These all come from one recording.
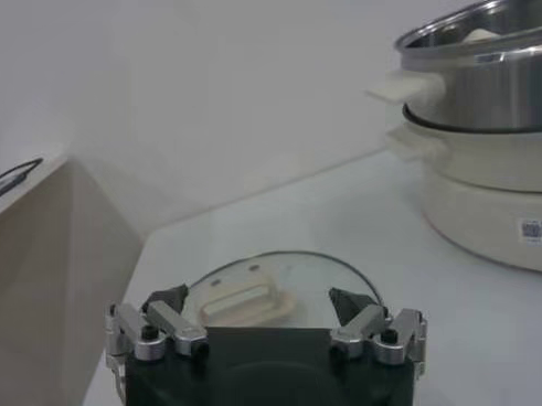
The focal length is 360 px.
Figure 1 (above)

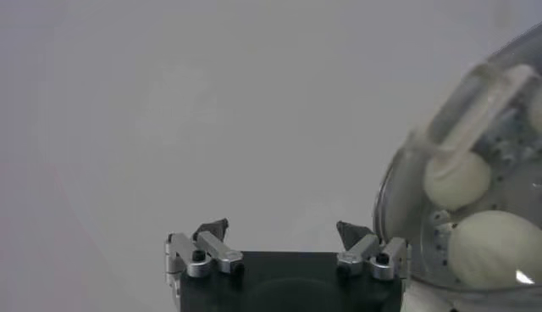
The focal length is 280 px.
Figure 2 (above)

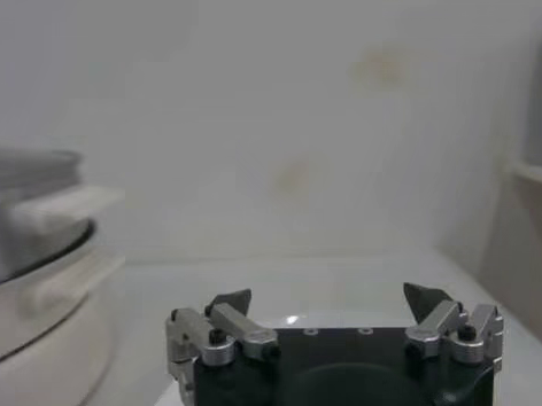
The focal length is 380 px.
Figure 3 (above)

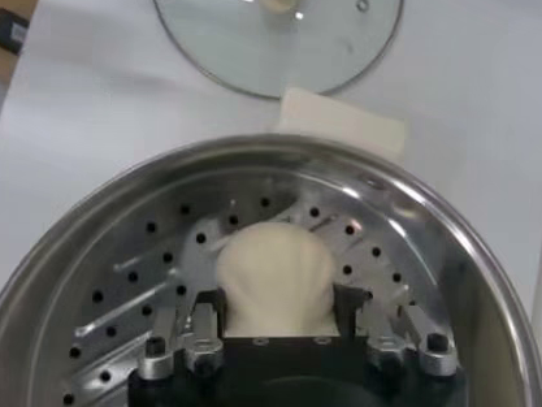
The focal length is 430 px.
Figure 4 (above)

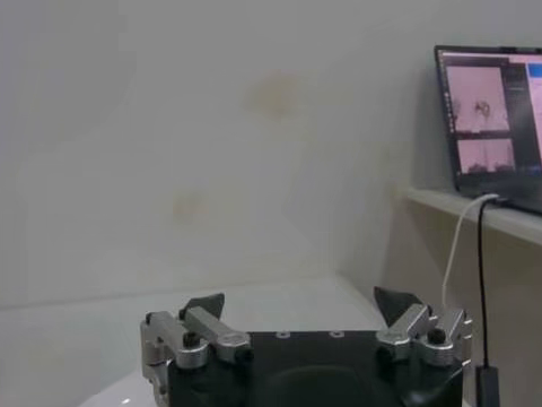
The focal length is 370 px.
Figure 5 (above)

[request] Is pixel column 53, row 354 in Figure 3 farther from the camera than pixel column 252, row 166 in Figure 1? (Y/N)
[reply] N
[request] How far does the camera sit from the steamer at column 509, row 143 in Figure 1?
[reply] around 304mm
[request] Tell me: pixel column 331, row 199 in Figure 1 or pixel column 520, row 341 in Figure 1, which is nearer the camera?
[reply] pixel column 520, row 341 in Figure 1
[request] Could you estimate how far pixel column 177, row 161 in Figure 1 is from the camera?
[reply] around 681mm
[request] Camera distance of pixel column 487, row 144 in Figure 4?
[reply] around 487mm
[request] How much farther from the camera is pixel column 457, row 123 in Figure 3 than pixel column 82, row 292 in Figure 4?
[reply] 361mm
